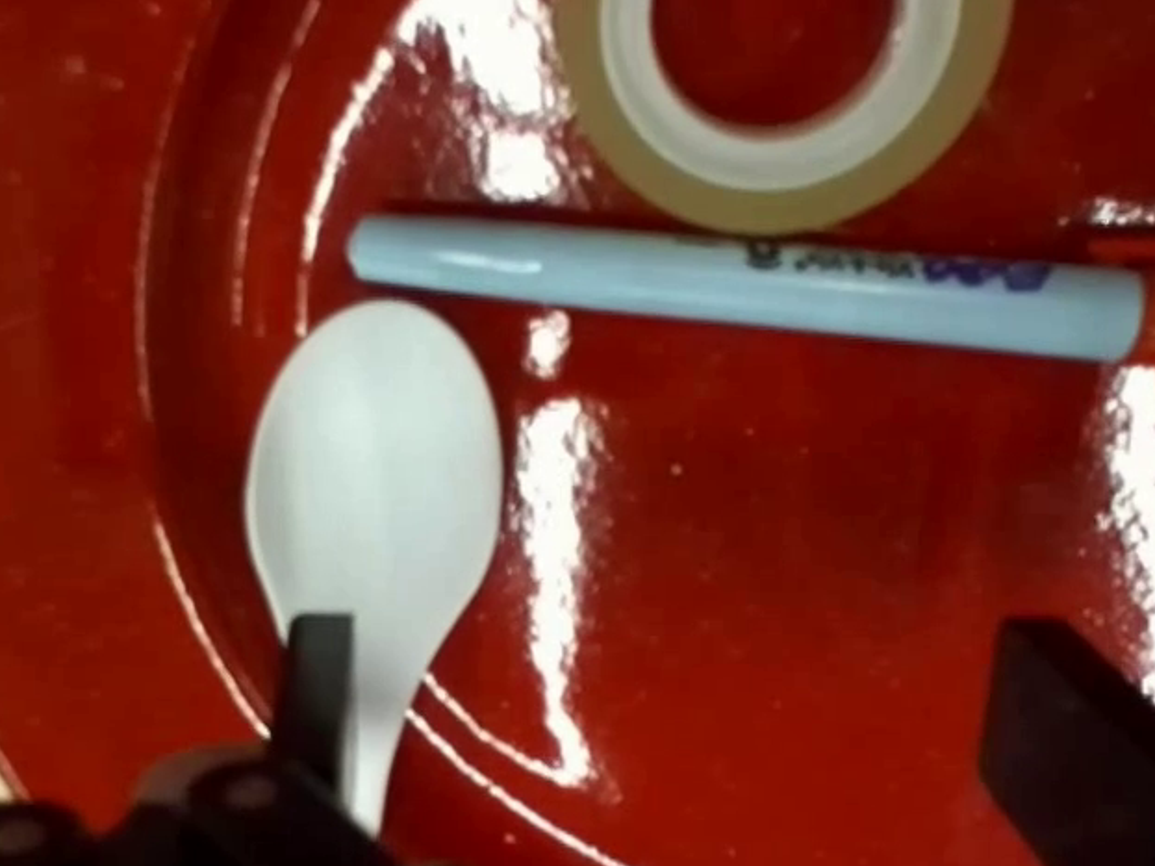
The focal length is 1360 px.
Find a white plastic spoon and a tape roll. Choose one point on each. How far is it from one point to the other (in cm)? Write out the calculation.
White plastic spoon: at (373, 477), depth ≈ 17.7 cm
Tape roll: at (751, 180), depth ≈ 15.3 cm
Difference across the image ≈ 5.4 cm
Depth difference = 17.7 − 15.3 = 2.4 cm
Total distance = √(difference across the image² + depth difference²) = √(5.4² + 2.4²) = 5.9 cm
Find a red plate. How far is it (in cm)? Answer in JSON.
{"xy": [191, 60], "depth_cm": 15.6}
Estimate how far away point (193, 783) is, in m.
0.118
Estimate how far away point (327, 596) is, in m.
0.183
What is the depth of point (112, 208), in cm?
16.2
